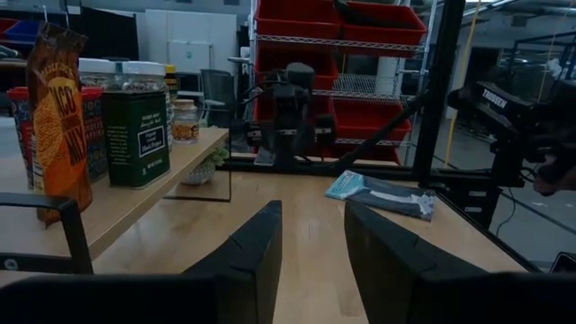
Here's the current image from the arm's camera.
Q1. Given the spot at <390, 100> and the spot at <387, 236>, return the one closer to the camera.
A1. spot at <387, 236>

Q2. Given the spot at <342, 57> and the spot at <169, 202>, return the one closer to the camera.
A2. spot at <169, 202>

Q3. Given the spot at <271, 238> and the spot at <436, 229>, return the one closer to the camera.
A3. spot at <271, 238>

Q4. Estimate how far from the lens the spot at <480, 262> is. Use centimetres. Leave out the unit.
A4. 42.7

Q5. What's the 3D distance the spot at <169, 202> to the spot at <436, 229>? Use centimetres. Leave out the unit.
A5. 49.3

